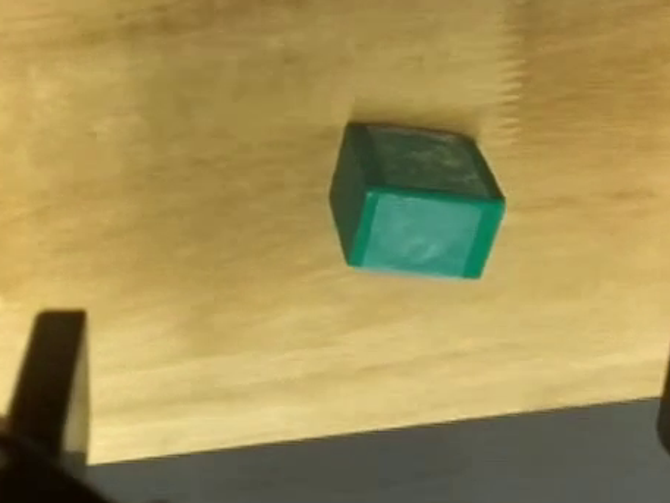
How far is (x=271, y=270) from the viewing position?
0.301m

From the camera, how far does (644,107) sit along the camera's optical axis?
28.9 centimetres

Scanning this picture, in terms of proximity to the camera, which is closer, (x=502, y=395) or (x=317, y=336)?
(x=317, y=336)

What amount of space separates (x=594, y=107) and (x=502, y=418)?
115mm

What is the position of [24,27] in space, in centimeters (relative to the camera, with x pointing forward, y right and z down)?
(25.1, -7.5, -5.4)

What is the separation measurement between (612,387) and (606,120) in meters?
0.093

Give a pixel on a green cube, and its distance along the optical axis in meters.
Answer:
[420, 228], 0.259 meters

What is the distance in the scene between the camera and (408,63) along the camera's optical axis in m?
0.272

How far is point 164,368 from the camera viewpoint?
31.6 centimetres

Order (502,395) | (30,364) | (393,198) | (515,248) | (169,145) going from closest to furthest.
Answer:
(30,364) < (393,198) < (169,145) < (515,248) < (502,395)

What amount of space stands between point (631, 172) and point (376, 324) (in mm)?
81

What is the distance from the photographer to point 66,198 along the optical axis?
279mm

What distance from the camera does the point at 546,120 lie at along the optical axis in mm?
287

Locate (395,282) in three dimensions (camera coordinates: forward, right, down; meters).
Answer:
(0.309, 0.016, 0.009)

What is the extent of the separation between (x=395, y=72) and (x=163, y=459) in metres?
0.151

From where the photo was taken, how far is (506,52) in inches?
10.78

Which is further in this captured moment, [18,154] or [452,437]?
[452,437]

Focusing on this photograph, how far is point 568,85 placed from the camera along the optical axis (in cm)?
28.2
